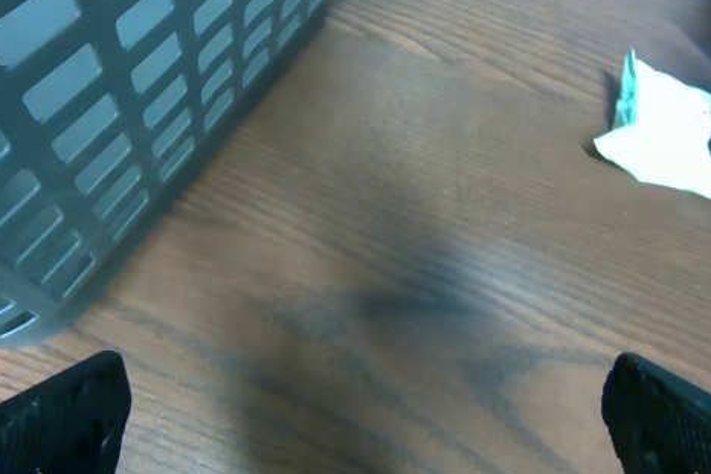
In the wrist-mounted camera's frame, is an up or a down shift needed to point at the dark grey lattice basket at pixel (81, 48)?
It's up.
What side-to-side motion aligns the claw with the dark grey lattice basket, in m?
Roughly 0.087 meters to the left for the dark grey lattice basket.
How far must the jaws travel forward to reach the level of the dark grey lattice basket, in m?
0.088 meters in the pointing direction.
